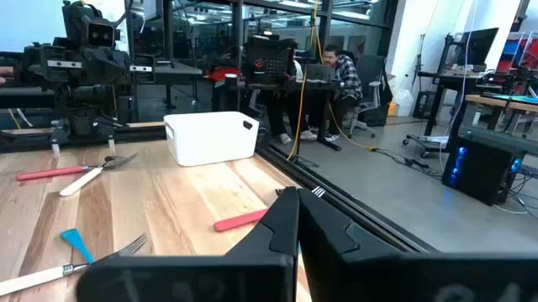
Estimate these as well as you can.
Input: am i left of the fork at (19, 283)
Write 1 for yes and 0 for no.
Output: 0
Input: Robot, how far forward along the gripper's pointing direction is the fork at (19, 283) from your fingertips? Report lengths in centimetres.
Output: Around 10.8 centimetres to go.
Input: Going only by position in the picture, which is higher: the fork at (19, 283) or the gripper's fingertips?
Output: The gripper's fingertips are higher in the picture.
